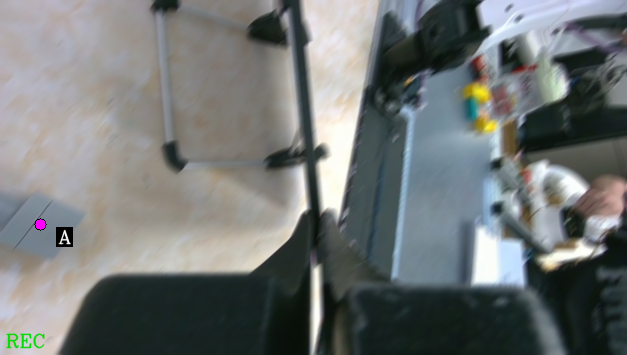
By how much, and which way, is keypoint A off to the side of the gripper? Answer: Left: 16.3cm.
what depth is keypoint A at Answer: 18.5cm.
